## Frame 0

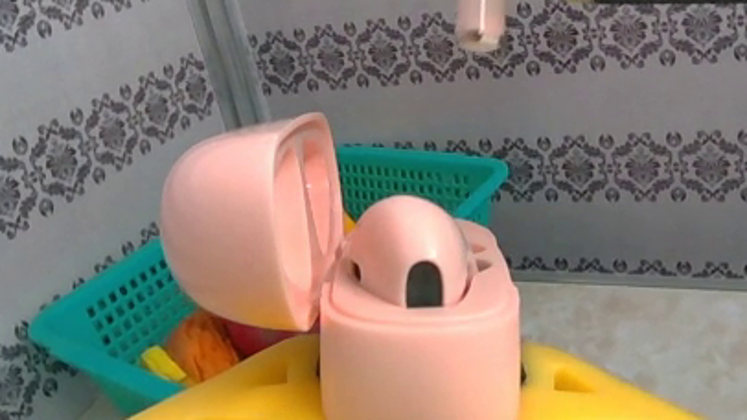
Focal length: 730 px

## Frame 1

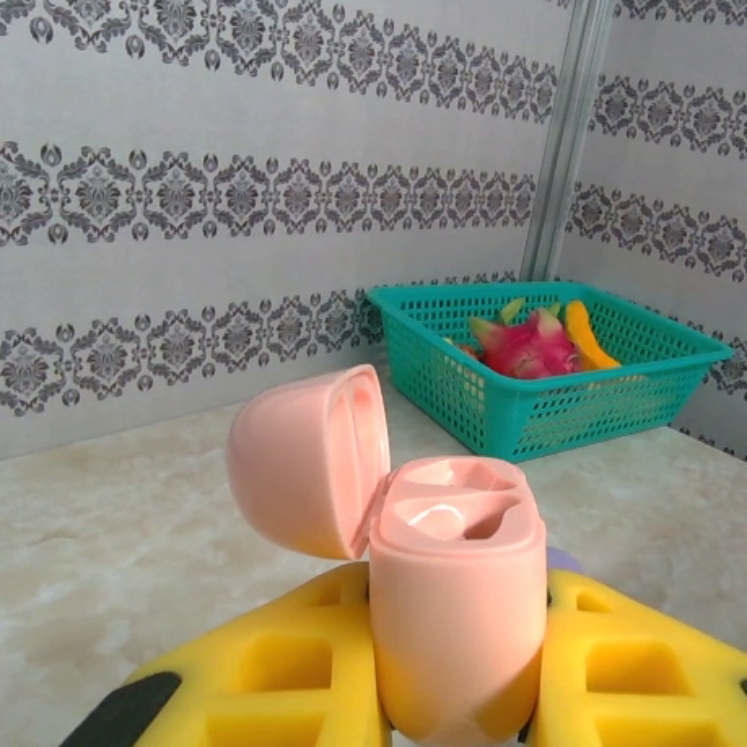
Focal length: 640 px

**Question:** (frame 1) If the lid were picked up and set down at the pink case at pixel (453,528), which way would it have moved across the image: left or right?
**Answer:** right

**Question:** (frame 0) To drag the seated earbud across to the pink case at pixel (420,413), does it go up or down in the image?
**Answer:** down

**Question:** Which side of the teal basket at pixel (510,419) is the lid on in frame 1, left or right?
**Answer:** left

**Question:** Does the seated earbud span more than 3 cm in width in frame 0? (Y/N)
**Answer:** N

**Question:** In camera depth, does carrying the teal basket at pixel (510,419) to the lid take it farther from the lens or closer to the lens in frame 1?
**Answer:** closer

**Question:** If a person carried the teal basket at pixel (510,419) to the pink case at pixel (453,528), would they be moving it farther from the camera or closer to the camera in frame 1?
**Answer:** closer

